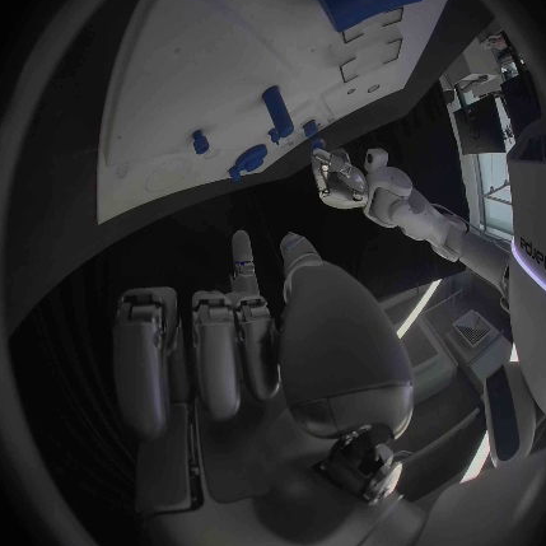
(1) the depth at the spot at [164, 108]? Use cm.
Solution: About 8.7 centimeters
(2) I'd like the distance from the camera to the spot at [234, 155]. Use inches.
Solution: About 11.1 inches
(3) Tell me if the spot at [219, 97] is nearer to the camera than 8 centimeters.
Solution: No
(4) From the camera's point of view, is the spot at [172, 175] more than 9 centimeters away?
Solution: Yes
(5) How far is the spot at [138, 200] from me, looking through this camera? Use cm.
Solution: About 20.1 centimeters
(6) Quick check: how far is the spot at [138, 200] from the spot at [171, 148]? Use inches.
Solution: About 4.7 inches
